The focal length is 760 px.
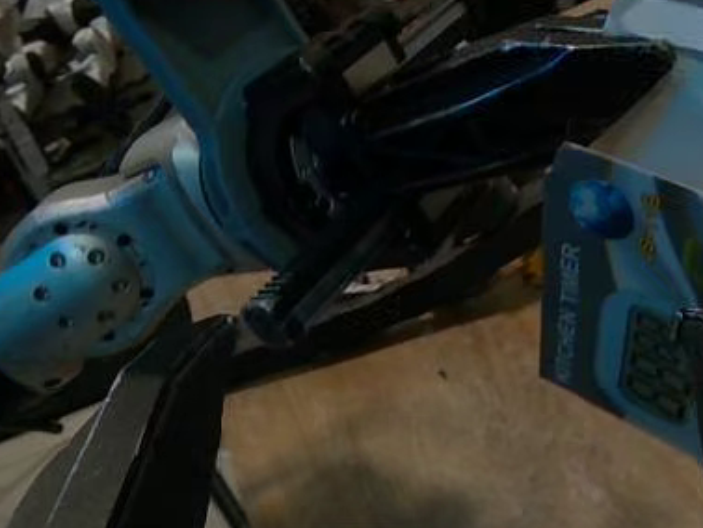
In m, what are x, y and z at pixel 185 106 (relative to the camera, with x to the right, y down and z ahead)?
(-0.040, -0.038, 0.184)

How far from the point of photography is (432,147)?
0.156 metres

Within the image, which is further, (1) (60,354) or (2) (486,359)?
(2) (486,359)

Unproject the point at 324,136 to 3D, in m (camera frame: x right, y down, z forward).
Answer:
(-0.006, -0.029, 0.170)

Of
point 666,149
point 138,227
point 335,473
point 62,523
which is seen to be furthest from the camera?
point 335,473

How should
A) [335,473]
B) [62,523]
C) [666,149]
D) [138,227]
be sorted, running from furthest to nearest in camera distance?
[335,473]
[138,227]
[666,149]
[62,523]

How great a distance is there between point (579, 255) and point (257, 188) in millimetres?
81

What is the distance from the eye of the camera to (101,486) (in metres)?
0.073

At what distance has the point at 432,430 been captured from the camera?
323 millimetres

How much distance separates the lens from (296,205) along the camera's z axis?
7.22 inches

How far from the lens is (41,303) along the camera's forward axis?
0.237 metres

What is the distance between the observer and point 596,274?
142mm

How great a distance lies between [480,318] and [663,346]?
23.8cm

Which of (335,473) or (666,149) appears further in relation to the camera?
(335,473)

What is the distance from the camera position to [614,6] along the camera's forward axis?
0.149m

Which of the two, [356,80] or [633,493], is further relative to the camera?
[633,493]

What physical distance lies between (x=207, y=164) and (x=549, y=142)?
8.5cm

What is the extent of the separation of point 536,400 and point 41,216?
0.204m

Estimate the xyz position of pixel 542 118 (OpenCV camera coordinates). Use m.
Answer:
(0.036, -0.028, 0.141)

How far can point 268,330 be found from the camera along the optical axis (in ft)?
0.517

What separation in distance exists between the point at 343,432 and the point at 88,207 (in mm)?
159

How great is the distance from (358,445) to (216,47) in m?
0.197

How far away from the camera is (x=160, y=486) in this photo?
0.079 m
